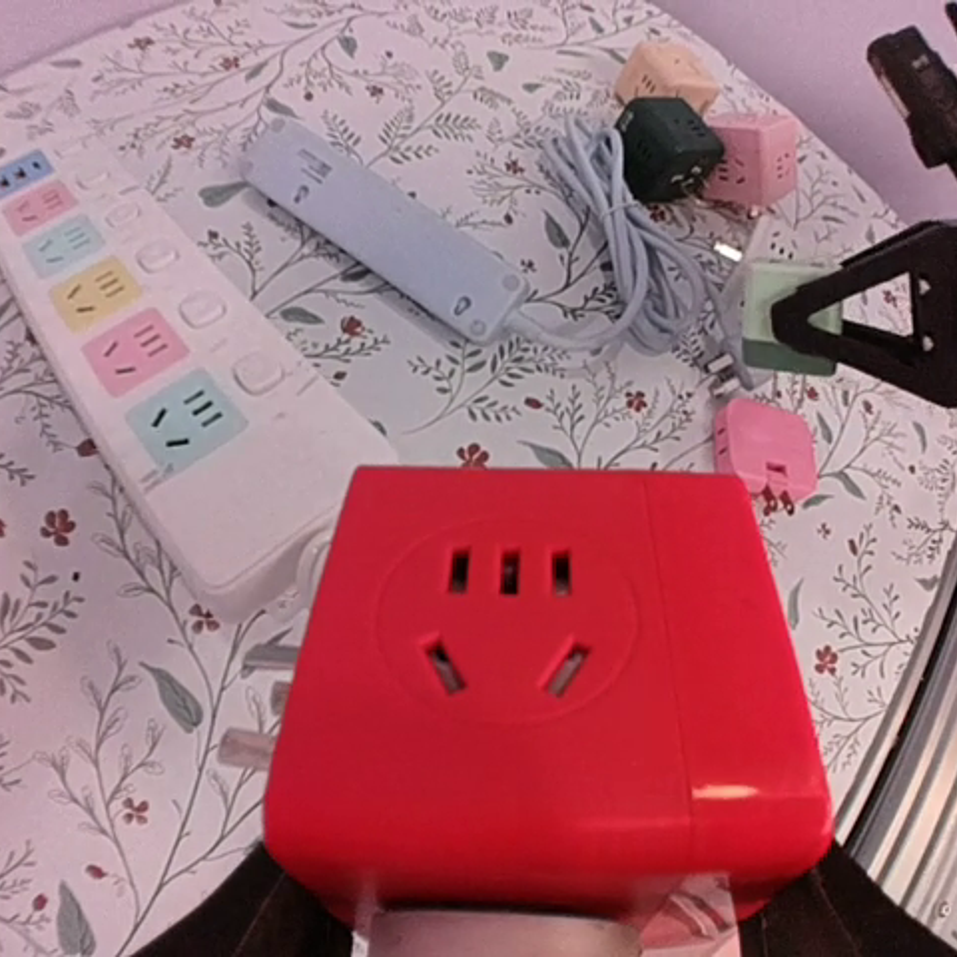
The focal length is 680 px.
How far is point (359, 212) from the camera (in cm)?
32.1
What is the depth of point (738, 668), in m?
0.072
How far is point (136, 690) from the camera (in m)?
0.233
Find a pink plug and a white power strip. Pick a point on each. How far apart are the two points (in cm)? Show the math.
Pink plug: pixel (762, 439), depth: about 38.0 cm
White power strip: pixel (174, 339), depth: about 21.4 cm
Gap across the image: about 25.9 cm
Depth gap = 38.0 - 21.4 = 16.6 cm
Total distance = sqrt(gap across the image^2 + depth gap^2) = sqrt(25.9^2 + 16.6^2) = 30.8 cm
